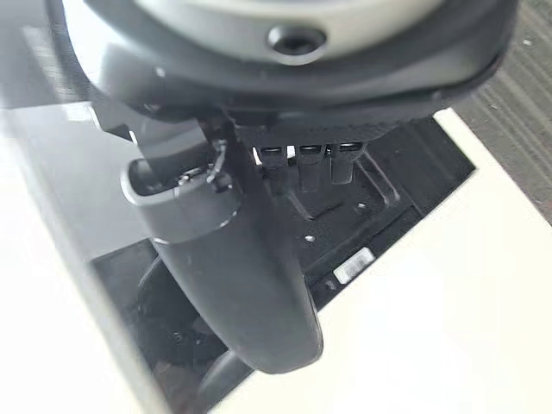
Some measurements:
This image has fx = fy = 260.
1. farther from camera: pixel (221, 222) than pixel (280, 307)? Yes or no?
No.
2. So how far is pixel (532, 234) from pixel (280, 307) (centimeters)? Round it. Write numbers in words.
Fifty-one centimetres.
3. depth of pixel (437, 114)
(in centimeters) Round it. Write numbers in words.
Forty-seven centimetres.
4. how much deeper in the frame is pixel (54, 372) than pixel (285, 304)
(in centimeters) Round it. Write numbers in words.
Six centimetres.
5. How far is pixel (532, 234) beyond pixel (146, 264) as seen from the camera (centimeters)? Round it. Write numbers in words.
Twenty-three centimetres.
